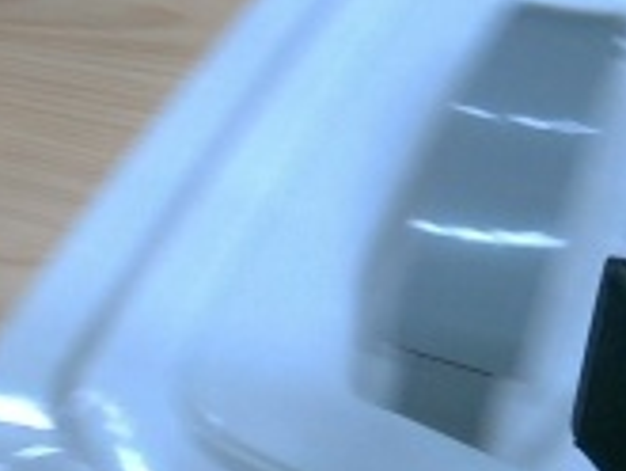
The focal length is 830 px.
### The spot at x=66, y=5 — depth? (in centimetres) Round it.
Its depth is about 24 cm.

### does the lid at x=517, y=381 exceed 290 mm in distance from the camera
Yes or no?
no

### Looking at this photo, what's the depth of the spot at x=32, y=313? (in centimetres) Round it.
It's roughly 16 cm from the lens.

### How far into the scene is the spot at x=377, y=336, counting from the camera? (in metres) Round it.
Approximately 0.18 m.

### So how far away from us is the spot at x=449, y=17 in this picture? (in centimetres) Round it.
I'd estimate 25 cm.

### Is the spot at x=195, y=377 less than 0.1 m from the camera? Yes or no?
no

